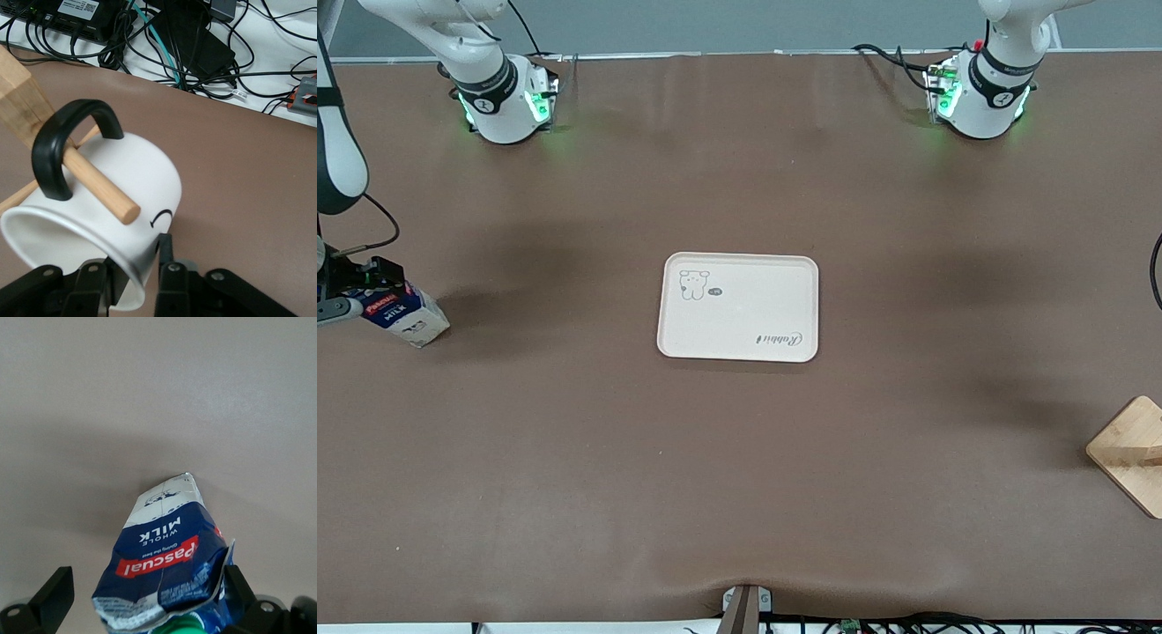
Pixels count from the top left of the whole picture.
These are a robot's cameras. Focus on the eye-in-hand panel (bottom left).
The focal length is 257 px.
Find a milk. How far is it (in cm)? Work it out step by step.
Location: (164, 541)
Opposite edges: (93, 593), (216, 525)
Apparent size = sqrt((216 - 93)**2 + (593 - 525)**2) = 141 px
Actual size ~ 9.3 cm
Distance from the camera = focal length * actual size / apparent size = 257 * 9.3 / 141 = 17.0 cm
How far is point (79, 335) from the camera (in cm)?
28.3
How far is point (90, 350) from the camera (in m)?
0.29
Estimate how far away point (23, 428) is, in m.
0.31
